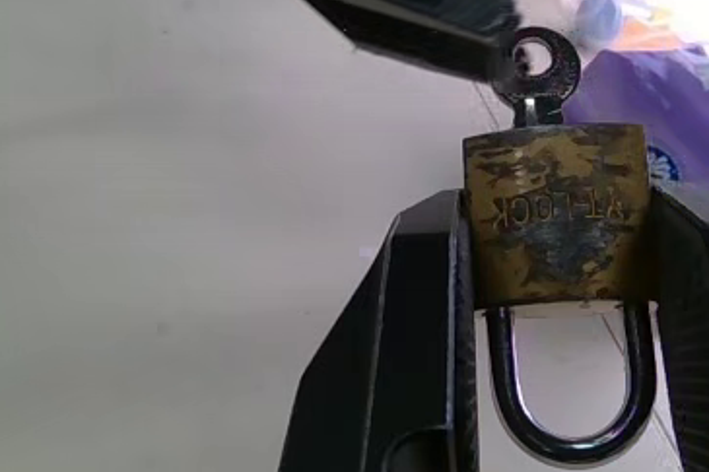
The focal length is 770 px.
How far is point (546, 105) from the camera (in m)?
0.104
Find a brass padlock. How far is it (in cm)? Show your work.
Location: (556, 191)
Opposite edges: (471, 219), (645, 209)
Span in the image = √((645 - 471)² + (219 - 209)²) = 174 px
Real span ≈ 2.2 cm
Depth = focal length · real span / span in the image = 770 · 2.2 / 174 = 9.7 cm
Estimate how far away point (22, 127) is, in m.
0.237
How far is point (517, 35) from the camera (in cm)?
10.0
